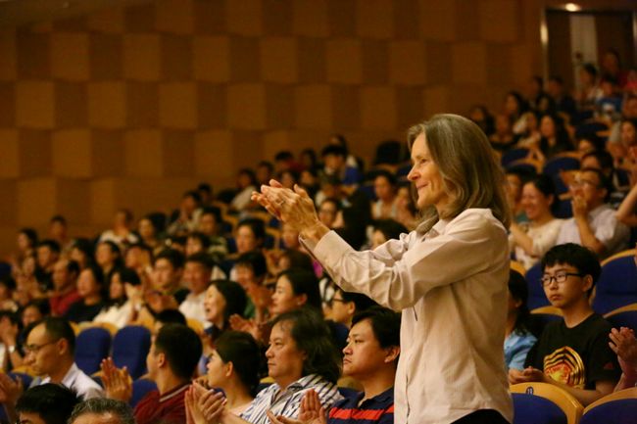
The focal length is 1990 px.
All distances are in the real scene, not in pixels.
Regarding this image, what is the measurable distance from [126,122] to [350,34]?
2524 mm

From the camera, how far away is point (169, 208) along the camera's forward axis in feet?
57.3

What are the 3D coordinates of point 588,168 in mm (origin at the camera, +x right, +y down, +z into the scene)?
(1120, -179, 8240)

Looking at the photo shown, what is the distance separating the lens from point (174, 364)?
6456 mm

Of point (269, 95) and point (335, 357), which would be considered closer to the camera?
point (335, 357)

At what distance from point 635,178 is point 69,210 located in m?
9.49

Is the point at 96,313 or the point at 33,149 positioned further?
the point at 33,149

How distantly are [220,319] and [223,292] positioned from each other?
0.36 feet

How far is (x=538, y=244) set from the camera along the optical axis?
8.10 meters

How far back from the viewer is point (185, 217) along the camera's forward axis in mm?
15701

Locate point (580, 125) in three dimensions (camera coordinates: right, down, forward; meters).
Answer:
(1.83, -0.60, 13.85)

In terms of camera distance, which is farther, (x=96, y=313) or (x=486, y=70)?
(x=486, y=70)

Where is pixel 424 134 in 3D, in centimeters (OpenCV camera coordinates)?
(18, -13, 341)

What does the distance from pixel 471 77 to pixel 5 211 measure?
4941 mm

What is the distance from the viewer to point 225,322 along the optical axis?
7.71 meters

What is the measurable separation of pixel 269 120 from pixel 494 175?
14.9 m

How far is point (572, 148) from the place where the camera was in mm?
12796

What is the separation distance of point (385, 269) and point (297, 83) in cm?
1532

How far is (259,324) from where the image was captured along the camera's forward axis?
6.82 meters

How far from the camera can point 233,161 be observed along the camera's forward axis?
1802 cm

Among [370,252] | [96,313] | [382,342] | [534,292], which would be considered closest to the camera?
[370,252]

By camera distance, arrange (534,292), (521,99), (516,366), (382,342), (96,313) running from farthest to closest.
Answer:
(521,99) → (96,313) → (534,292) → (516,366) → (382,342)

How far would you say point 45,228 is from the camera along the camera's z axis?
16.8 metres
